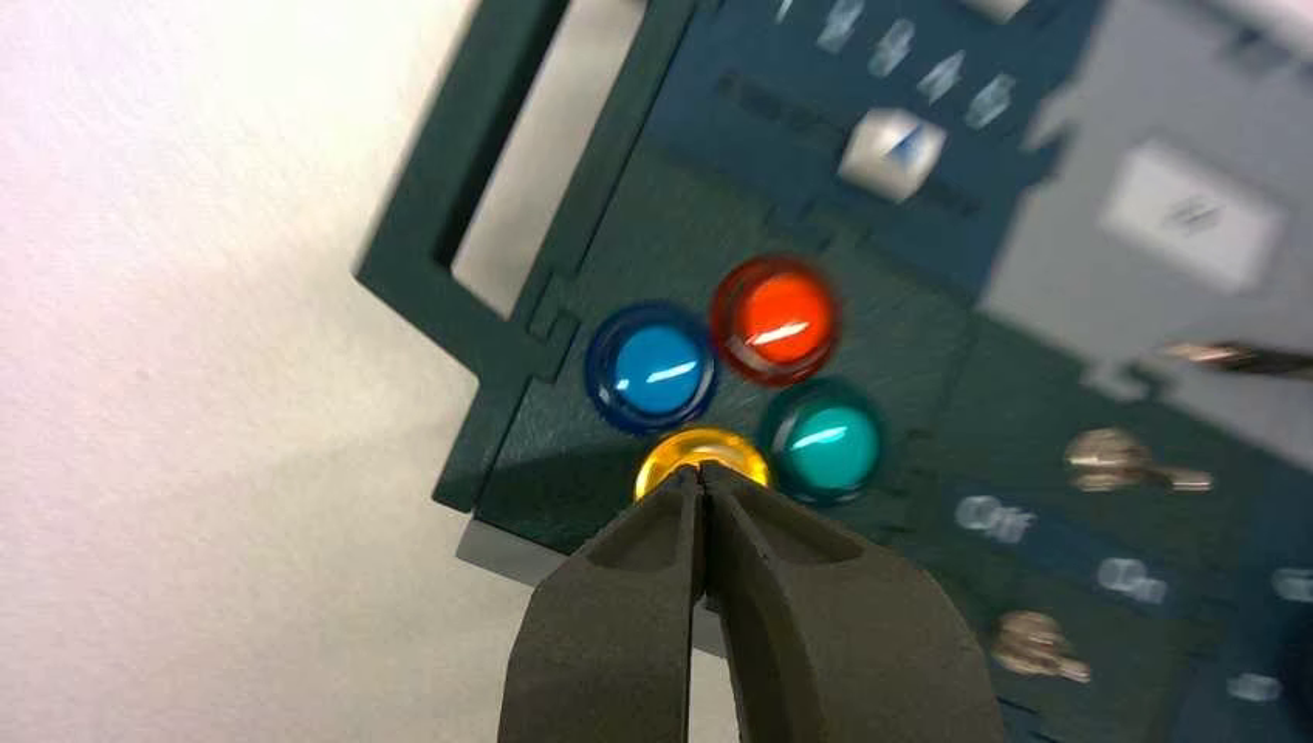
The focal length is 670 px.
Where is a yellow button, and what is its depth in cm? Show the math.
Position in the image: (699, 445)
Edges: (641, 466), (759, 452)
Size in the image = sqrt((759 - 641)^2 + (466 - 452)^2) = 119 px
Real size: about 2.9 cm
Depth = focal length * real size / size in the image = 670 * 2.9 / 119 = 16.3 cm
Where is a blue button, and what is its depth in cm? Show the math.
Position in the image: (658, 359)
Edges: (644, 410), (672, 327)
Size in the image = sqrt((672 - 644)^2 + (410 - 327)^2) = 88 px
Real size: about 2.1 cm
Depth = focal length * real size / size in the image = 670 * 2.1 / 88 = 16.0 cm
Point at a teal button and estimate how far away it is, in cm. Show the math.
Position in the image: (832, 449)
Edges: (785, 448), (878, 448)
Size in the image = 878 - 785 = 93 px
Real size: about 2.4 cm
Depth = focal length * real size / size in the image = 670 * 2.4 / 93 = 17.3 cm
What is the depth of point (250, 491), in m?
0.234
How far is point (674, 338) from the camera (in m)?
0.160
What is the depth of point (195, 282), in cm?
22.9
